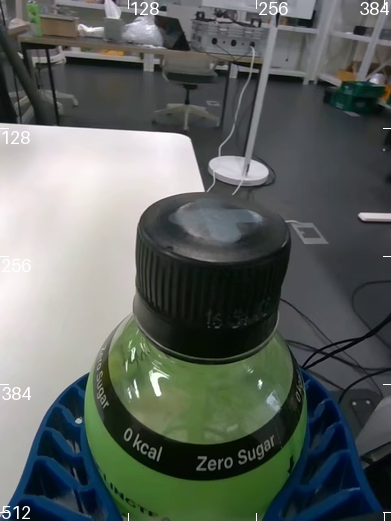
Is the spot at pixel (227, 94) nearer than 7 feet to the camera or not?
nope
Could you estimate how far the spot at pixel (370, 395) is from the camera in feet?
~3.1 feet
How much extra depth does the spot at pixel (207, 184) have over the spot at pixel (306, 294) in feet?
~2.7 feet
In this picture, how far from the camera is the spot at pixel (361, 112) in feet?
~13.8 feet
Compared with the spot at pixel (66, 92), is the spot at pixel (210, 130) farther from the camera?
nope
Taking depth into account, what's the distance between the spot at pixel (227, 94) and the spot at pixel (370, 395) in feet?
~13.3 feet
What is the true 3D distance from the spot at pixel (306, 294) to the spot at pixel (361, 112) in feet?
~12.7 feet
